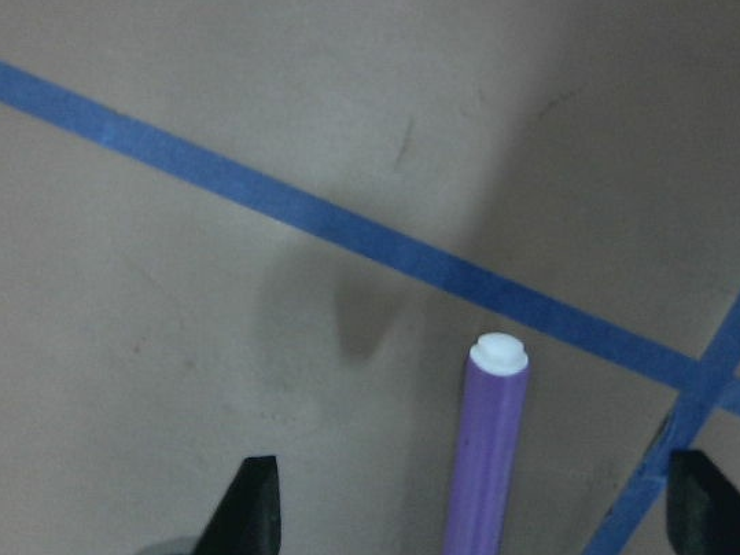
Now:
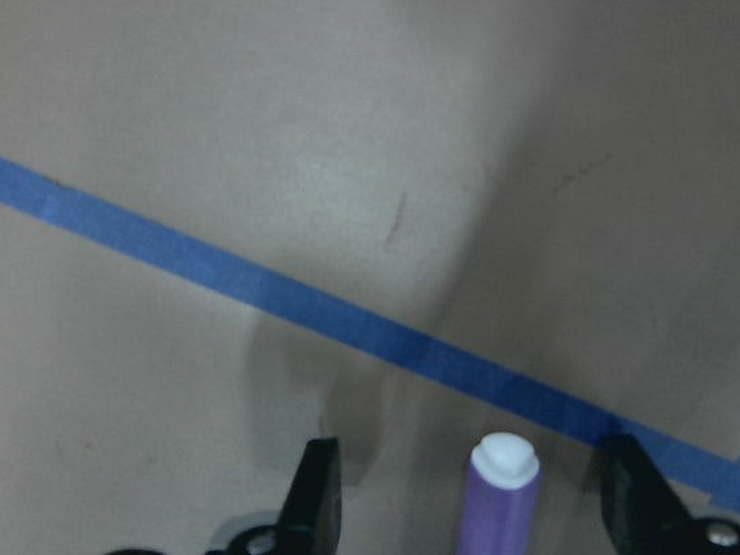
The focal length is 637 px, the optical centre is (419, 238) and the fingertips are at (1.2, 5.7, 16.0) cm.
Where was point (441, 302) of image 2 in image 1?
[443, 218]
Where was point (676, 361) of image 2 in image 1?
[646, 269]
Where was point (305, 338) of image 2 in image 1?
[325, 249]
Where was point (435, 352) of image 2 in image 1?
[437, 261]
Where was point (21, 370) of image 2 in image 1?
[79, 281]
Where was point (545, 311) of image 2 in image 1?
[533, 225]
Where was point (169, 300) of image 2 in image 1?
[210, 216]
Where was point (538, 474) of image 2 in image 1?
[527, 365]
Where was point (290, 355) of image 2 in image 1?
[312, 264]
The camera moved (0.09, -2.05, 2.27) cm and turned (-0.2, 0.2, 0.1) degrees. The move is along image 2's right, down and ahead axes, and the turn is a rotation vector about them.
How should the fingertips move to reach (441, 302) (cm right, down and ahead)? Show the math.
Same point in image 1: (443, 218)
Lens distortion: small
Corrected for the turn = (443, 218) rotated by (0.2, -0.2, -0.1) degrees = (441, 216)
Disparity in y = 216 − 302 = -86 px
Pixels from centre = 216 − 238 = -22 px
Depth = (focal length × move down − pixels from centre × move ahead) / disparity = (637 × (-2.05) − (-22) × 2.27) / (-86) = (-1305.85 − (-49.94)) / (-86) = -1255.91 / (-86) = 14.6 cm
Right of the camera = (x − centre x) × depth / focal length = (441 − 419) × 14.6 / 637 = 0.5 cm
Down from the camera = (y − centre y) × depth / focal length = (302 − 238) × 14.6 / 637 = 1.5 cm
From the fingertips = (right, down, depth) − fingertips = (0.5, 1.5, 14.6) − (1.2, 5.7, 16.0) = (-0.7, -4.2, -1.4) cm
Between the fingers? no
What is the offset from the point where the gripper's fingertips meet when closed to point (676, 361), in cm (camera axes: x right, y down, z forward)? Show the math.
Same point in image 1: (646, 269)
Lens distortion: small
Corrected for the turn = (646, 269) rotated by (0.2, -0.2, -0.1) degrees = (644, 266)
Disparity in y = 266 − 361 = -95 px
Pixels from centre = 266 − 238 = 28 px
Depth = (focal length × move down − pixels from centre × move ahead) / disparity = (637 × (-2.05) − 28 × 2.27) / (-95) = (-1305.85 − 63.56) / (-95) = -1369.41 / (-95) = 14.4 cm
Right of the camera = (x − centre x) × depth / focal length = (676 − 419) × 14.4 / 637 = 5.8 cm
Down from the camera = (y − centre y) × depth / focal length = (361 − 238) × 14.4 / 637 = 2.8 cm
From the fingertips = (right, down, depth) − fingertips = (5.8, 2.8, 14.4) − (1.2, 5.7, 16.0) = (4.6, -2.9, -1.6) cm
Between the fingers? no
